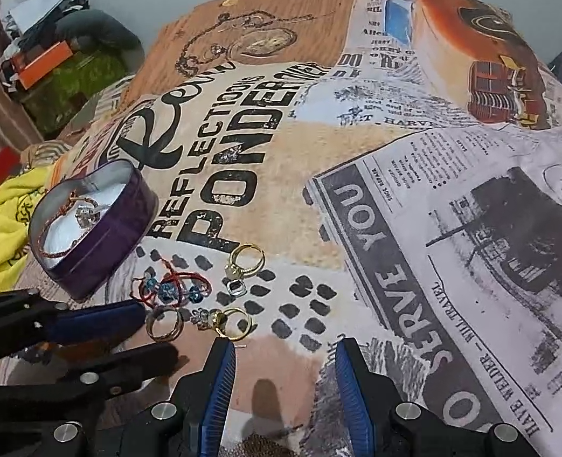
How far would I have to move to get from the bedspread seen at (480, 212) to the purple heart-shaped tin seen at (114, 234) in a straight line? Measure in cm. 22.7 cm
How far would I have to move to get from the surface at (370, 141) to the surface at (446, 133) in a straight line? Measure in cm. 5.5 cm
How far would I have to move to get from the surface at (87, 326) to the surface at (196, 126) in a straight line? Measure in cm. 18.4 cm
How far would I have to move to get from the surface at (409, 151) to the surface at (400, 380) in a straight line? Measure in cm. 13.9 cm
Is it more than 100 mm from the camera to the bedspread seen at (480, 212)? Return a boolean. true
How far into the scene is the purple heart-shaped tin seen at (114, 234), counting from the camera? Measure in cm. 19.6 cm
